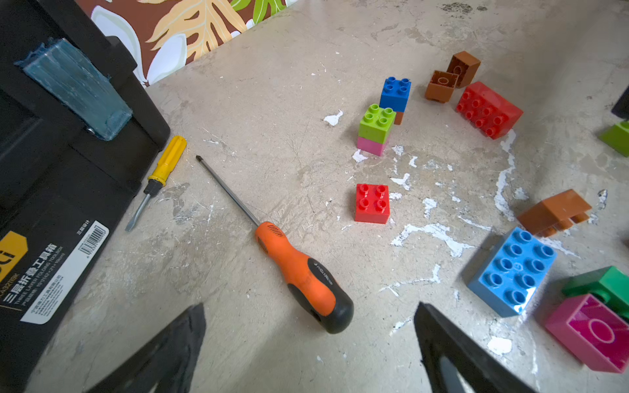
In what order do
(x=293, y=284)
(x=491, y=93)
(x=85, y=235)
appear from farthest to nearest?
(x=491, y=93)
(x=85, y=235)
(x=293, y=284)

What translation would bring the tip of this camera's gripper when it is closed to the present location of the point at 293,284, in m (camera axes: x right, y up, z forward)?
(-0.015, -0.017, 0.079)

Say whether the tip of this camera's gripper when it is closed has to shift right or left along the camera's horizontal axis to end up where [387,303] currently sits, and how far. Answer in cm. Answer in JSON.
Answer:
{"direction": "right", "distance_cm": 6.3}

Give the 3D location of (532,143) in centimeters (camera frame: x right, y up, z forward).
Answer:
(25.8, 5.4, 25.7)

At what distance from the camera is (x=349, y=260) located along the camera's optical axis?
0.681 ft

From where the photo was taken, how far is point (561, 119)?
27.2cm

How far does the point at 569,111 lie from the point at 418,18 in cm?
30.0

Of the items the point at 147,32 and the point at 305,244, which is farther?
the point at 147,32

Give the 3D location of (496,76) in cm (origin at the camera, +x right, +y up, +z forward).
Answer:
(27.2, 16.1, 32.4)

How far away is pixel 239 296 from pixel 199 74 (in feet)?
1.255

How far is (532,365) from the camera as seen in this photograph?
158 millimetres

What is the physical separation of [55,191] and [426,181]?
0.350 metres

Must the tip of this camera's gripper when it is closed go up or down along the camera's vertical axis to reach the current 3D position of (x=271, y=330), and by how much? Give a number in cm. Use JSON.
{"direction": "down", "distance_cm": 5.7}

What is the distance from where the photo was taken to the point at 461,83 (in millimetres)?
312

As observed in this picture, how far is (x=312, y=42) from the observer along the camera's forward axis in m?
0.426

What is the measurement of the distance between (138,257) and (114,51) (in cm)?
19.9

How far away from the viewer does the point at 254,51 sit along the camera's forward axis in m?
0.427

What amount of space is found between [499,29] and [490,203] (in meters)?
0.358

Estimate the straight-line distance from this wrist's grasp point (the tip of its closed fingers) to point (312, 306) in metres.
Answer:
0.074

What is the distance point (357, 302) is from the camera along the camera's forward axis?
189 millimetres

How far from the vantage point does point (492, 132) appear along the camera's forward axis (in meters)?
0.258

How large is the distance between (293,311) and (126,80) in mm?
288

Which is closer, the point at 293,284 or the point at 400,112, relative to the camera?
the point at 293,284

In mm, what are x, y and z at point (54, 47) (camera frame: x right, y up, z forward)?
(-209, 110, 178)

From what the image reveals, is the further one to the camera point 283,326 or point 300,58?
point 300,58

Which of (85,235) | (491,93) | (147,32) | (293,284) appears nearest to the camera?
(293,284)

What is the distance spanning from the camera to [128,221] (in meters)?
0.252
